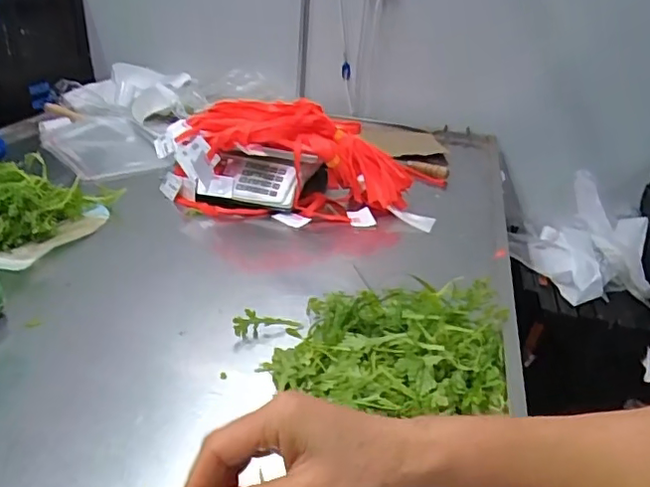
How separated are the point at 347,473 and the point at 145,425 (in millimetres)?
334

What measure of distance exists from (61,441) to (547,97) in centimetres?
142.5

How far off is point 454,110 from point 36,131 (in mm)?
1022

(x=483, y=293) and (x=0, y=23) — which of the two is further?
(x=0, y=23)

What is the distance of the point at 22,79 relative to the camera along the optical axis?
49.42 inches

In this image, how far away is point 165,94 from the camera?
3.975 ft

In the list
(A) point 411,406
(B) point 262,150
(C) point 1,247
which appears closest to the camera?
(A) point 411,406

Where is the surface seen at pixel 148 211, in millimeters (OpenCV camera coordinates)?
(-310, -57, 988)

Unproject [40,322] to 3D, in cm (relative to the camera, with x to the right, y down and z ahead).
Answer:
(-33.3, 9.2, 65.8)

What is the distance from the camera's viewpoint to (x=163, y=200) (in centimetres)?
100.4

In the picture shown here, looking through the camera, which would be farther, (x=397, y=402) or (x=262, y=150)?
(x=262, y=150)

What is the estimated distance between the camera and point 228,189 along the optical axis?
95.2cm

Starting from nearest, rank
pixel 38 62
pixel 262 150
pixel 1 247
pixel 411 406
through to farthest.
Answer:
1. pixel 411 406
2. pixel 1 247
3. pixel 262 150
4. pixel 38 62

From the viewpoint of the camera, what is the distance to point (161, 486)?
19.27 inches

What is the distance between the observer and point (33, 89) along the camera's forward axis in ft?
4.249

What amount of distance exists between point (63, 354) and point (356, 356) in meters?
0.319

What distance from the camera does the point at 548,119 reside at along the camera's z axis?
143.6 centimetres

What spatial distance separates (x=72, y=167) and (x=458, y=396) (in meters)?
0.848

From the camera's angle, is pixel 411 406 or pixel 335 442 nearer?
pixel 335 442

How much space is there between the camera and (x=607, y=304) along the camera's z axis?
1.220 metres

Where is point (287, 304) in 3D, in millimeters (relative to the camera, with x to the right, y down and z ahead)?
(-72, 118, 1091)

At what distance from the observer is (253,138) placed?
927 mm

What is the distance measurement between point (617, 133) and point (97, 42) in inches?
54.18
